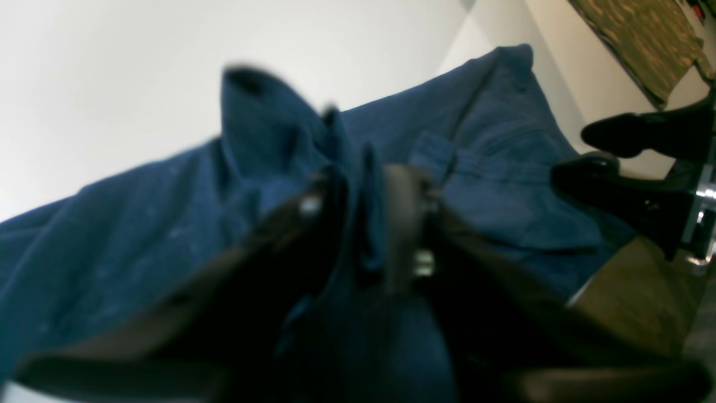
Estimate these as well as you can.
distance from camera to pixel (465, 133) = 203 mm
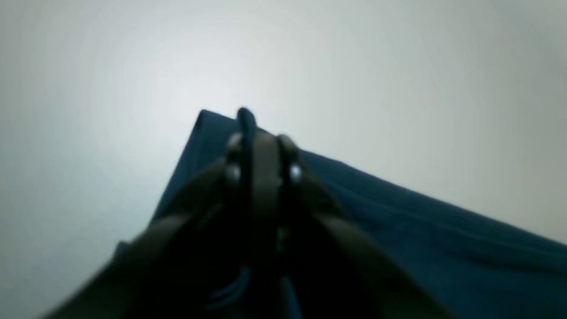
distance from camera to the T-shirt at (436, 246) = 155 mm
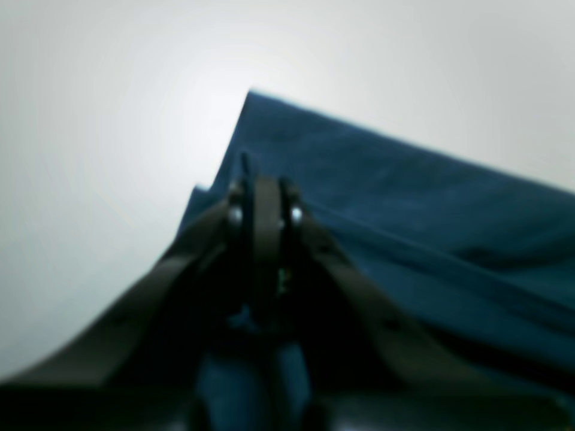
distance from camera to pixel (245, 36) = 178 mm
